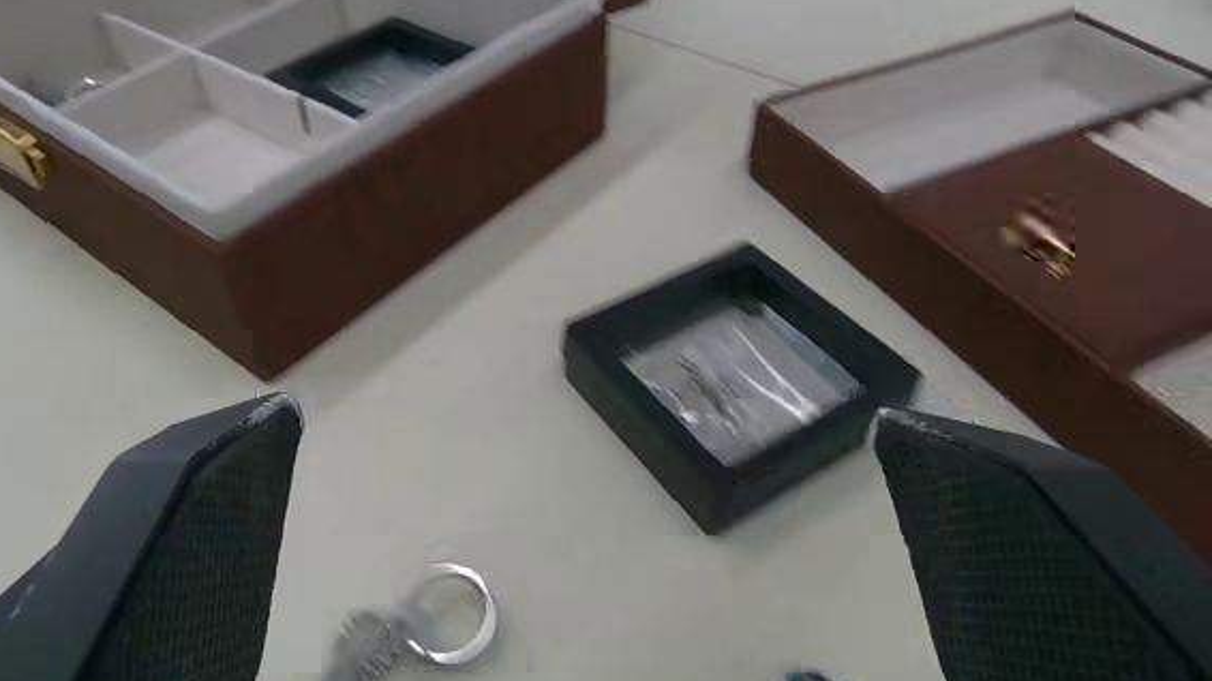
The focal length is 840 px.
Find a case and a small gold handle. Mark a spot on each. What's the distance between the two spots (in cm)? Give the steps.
Case: pixel (262, 213), depth: about 22.2 cm
Small gold handle: pixel (1028, 234), depth: about 23.5 cm
Offset in the image plane: about 21.3 cm
Depth offset = 23.5 - 22.2 = 1.3 cm
Distance = sqrt(offset in the image plane^2 + depth offset^2) = sqrt(21.3^2 + 1.3^2) = 21.3 cm
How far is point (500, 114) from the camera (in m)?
0.276
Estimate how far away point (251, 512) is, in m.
0.085
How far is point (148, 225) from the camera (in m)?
0.237
